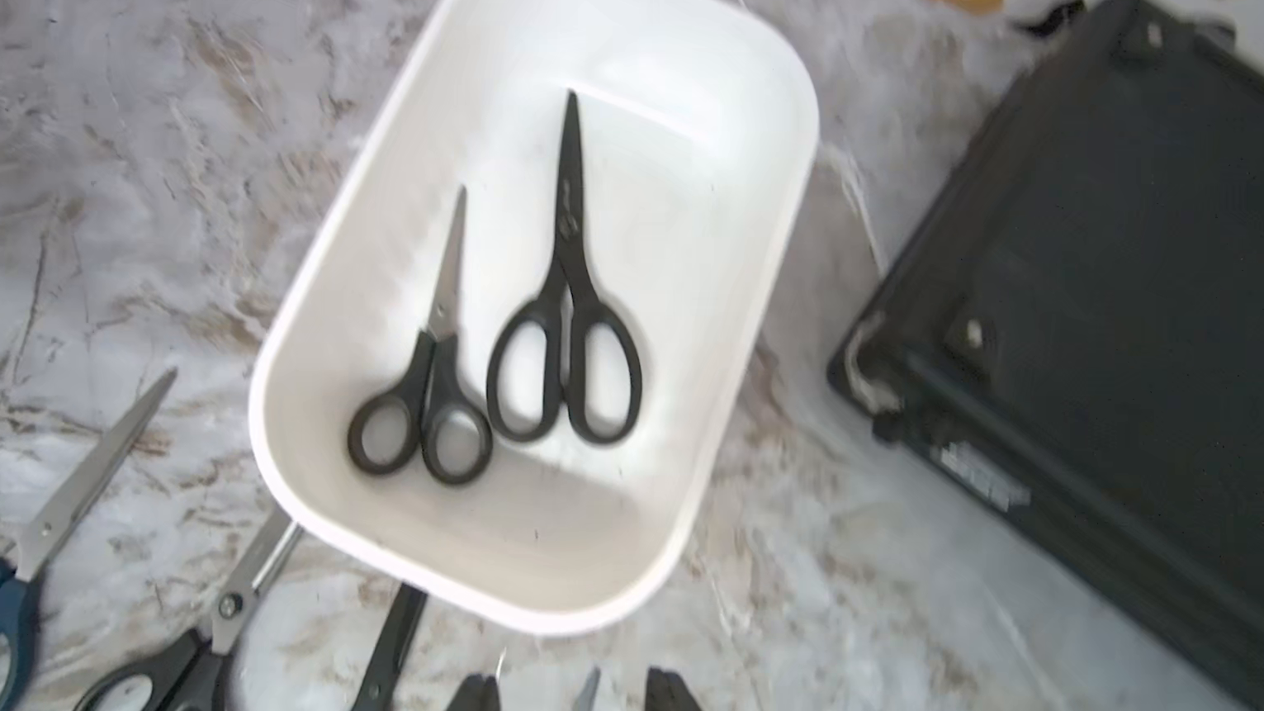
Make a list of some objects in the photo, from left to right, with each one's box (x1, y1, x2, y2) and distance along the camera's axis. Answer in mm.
1. black scissors: [347, 187, 492, 486]; 262 mm
2. black scissors: [486, 91, 642, 445]; 273 mm

